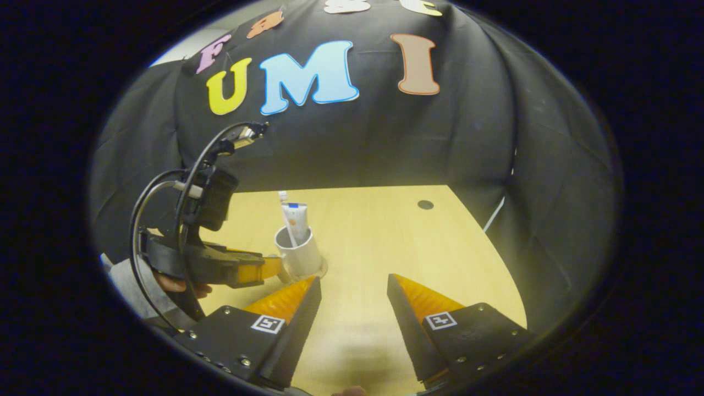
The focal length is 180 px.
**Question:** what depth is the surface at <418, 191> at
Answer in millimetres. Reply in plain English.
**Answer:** The surface at <418, 191> appears at a camera distance of 613 mm.

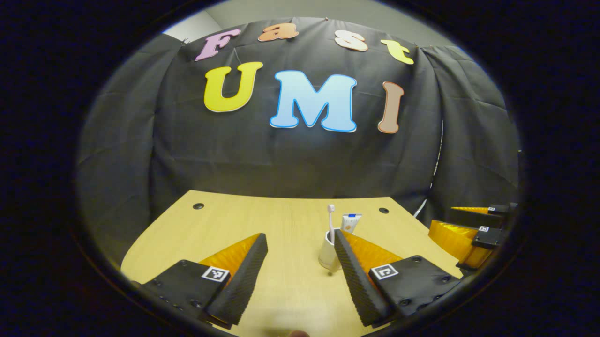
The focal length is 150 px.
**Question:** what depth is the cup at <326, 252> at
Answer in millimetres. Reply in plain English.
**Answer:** The cup at <326, 252> appears at a camera distance of 331 mm.

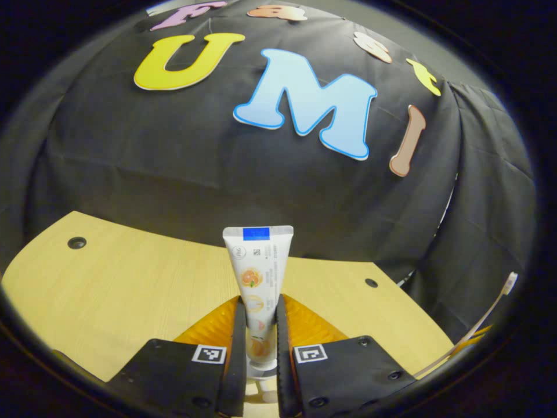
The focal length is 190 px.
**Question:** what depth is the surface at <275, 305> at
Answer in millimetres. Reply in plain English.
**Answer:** The surface at <275, 305> appears at a camera distance of 105 mm.

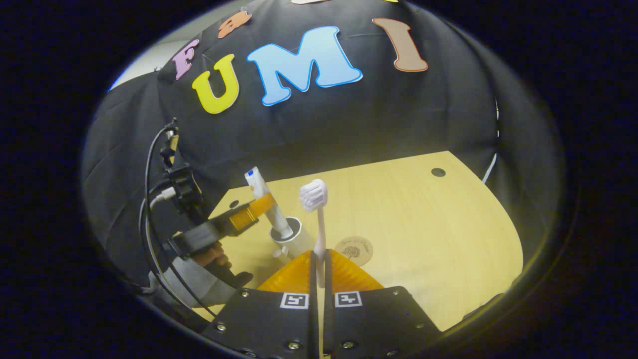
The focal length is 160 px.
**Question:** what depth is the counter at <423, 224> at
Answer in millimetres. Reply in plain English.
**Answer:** The counter at <423, 224> appears at a camera distance of 332 mm.

